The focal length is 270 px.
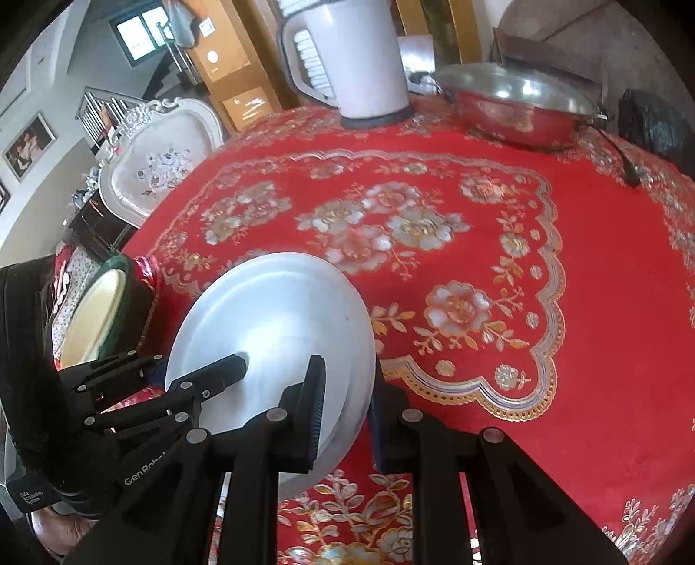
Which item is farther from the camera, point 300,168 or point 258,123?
point 258,123

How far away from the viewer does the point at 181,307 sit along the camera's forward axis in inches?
10.38

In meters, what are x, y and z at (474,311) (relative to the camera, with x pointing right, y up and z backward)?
(0.092, -0.011, -0.173)

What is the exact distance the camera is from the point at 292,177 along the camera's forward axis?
342 mm

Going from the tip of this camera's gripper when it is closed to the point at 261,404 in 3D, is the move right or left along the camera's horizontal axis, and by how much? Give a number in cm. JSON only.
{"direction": "left", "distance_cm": 5.2}

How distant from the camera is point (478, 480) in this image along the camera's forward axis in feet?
0.188

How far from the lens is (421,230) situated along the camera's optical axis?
226 millimetres

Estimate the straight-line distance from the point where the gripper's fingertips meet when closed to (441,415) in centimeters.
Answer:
7.0

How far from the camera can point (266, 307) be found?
0.529ft

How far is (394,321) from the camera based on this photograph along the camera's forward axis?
188mm

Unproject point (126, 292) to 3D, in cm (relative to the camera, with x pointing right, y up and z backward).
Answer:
(-21.1, 0.3, -19.6)

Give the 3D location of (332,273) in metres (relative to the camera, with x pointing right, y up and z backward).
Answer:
(-0.006, 0.011, -0.132)

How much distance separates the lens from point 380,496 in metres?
0.126

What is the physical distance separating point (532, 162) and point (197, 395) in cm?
39.7

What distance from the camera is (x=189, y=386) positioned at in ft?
0.379

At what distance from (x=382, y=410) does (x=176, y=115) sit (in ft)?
3.205

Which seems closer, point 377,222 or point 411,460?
point 411,460

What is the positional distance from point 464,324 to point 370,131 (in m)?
0.345

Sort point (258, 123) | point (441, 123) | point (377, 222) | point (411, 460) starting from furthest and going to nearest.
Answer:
point (258, 123), point (441, 123), point (377, 222), point (411, 460)

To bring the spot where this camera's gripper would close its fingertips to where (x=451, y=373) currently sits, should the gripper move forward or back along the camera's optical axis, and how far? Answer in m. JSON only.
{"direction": "forward", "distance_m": 0.027}

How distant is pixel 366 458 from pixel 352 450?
0.034ft

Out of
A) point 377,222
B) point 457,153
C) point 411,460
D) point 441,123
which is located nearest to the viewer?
point 411,460

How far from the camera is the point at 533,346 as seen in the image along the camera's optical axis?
5.78 inches

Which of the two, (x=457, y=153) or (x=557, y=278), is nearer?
(x=557, y=278)

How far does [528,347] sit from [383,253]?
13.8 centimetres

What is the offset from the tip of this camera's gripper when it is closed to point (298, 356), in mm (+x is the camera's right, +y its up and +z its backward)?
(-28, 1, -24)

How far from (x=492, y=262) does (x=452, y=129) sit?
0.258 m
